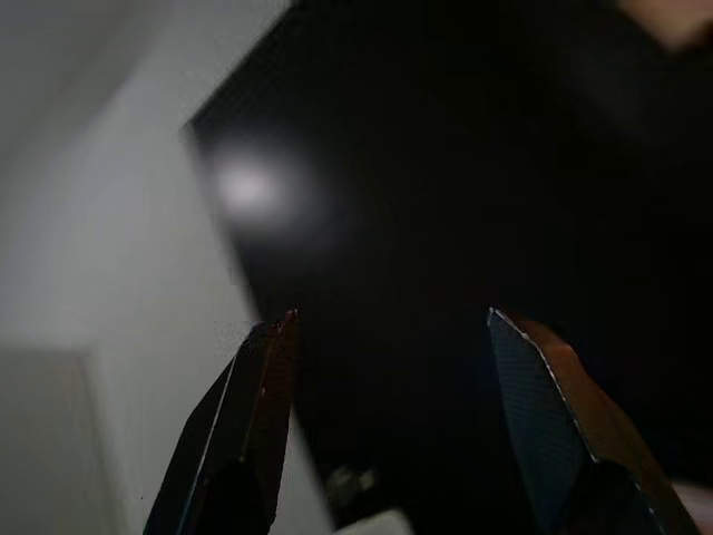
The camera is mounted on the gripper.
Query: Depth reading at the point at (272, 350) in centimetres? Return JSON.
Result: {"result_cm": 8.9}
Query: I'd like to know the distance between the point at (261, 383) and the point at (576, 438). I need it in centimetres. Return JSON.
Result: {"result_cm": 5.1}
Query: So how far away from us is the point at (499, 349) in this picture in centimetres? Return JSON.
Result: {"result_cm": 10.5}
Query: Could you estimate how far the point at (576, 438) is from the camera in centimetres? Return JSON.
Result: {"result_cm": 6.8}
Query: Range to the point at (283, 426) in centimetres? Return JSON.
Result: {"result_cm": 8.5}
